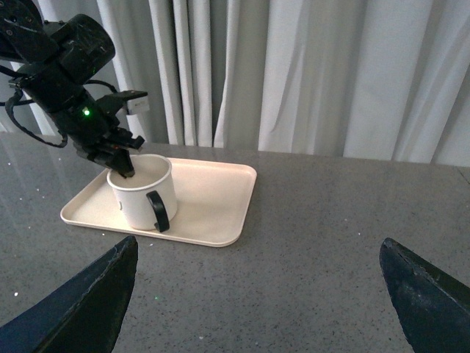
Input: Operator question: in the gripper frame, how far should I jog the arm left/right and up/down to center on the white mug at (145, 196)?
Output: The in-plane displacement from the gripper axis to the white mug at (145, 196) amounts to 13.8 cm to the left and 16.2 cm down.
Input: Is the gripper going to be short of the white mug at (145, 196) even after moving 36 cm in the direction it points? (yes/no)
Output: No.
